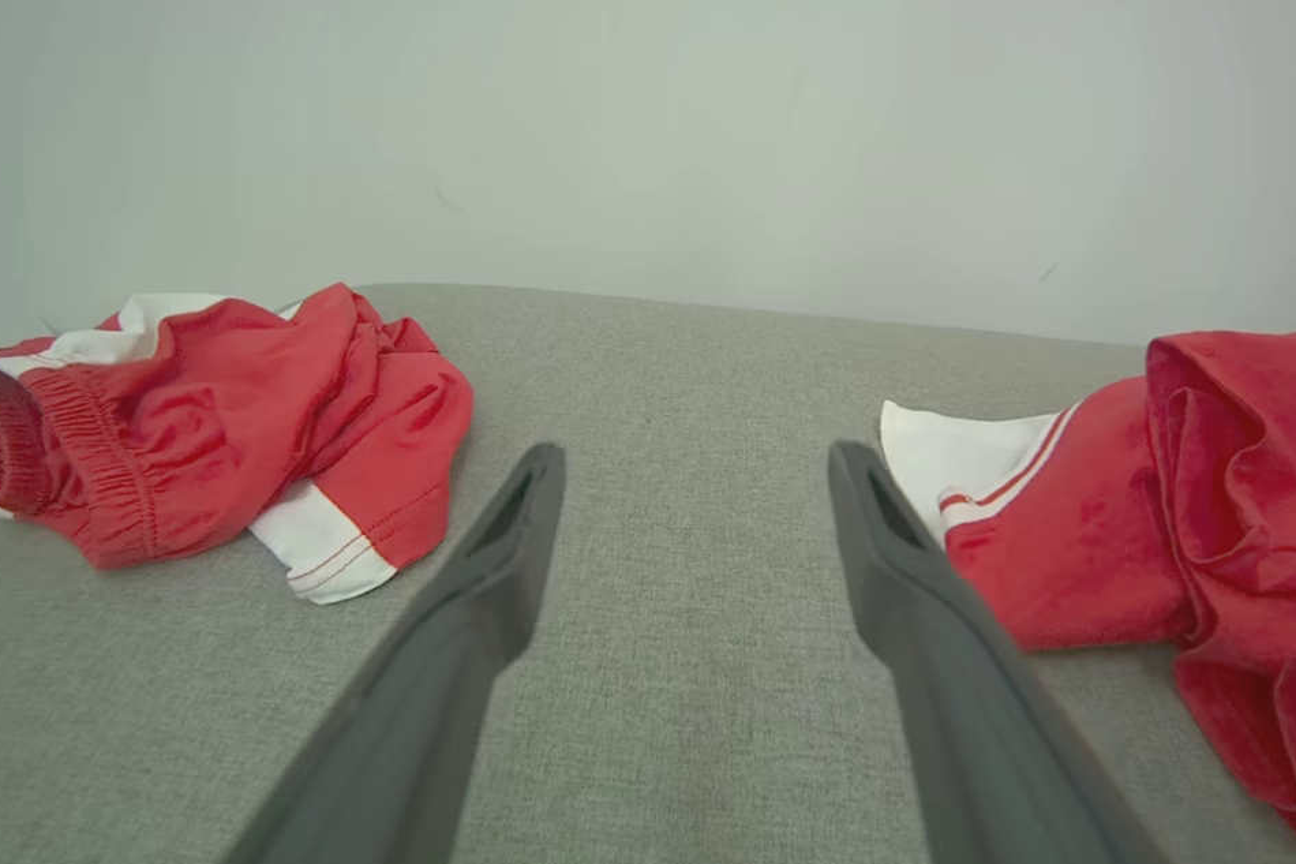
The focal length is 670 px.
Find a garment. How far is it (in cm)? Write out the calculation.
Location: (1280, 508)
Edge pixels: (1218, 334), (1236, 775)
Size in pixels = sqrt((1236 - 1218)**2 + (775 - 334)**2) = 441 px
Physical size ~ 14.0 cm
Depth = focal length * physical size / size in pixels = 670 * 14.0 / 441 = 21.3 cm
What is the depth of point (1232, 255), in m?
0.59
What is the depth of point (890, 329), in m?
0.43
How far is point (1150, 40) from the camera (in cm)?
51.2
